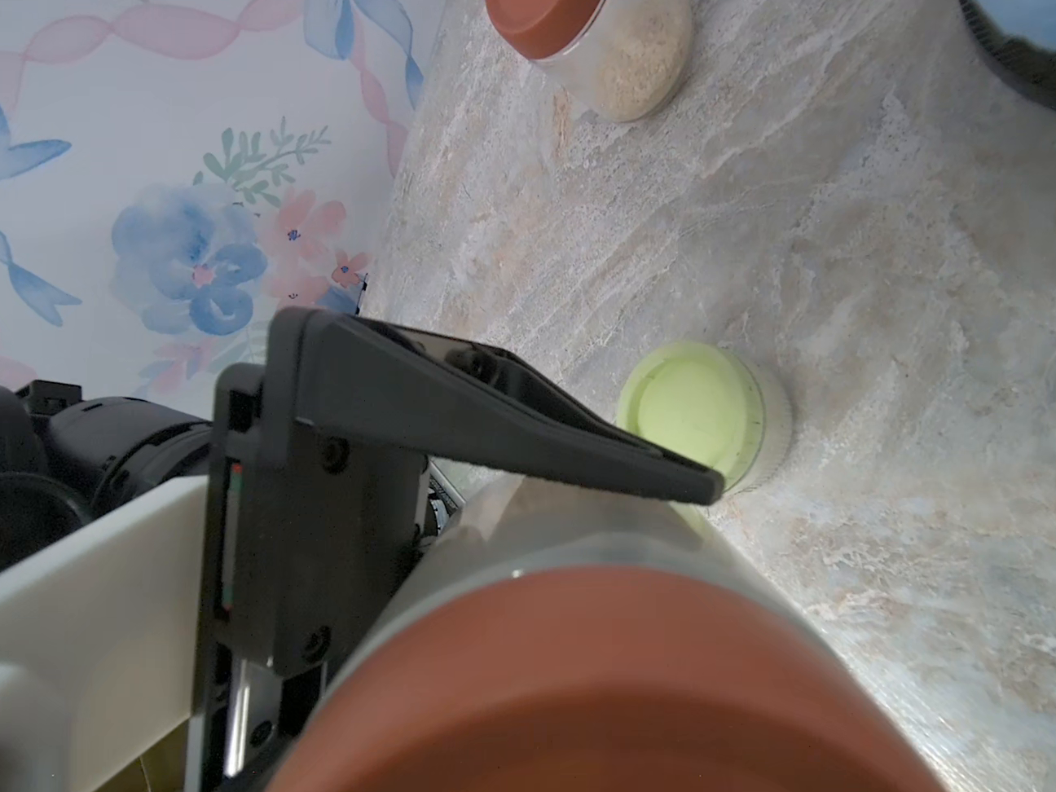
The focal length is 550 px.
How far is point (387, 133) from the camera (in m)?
0.62
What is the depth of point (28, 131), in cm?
43.3
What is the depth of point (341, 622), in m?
0.12
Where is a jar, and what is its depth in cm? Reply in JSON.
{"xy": [598, 22], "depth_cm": 31.2}
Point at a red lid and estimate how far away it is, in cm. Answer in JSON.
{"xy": [543, 2], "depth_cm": 29.7}
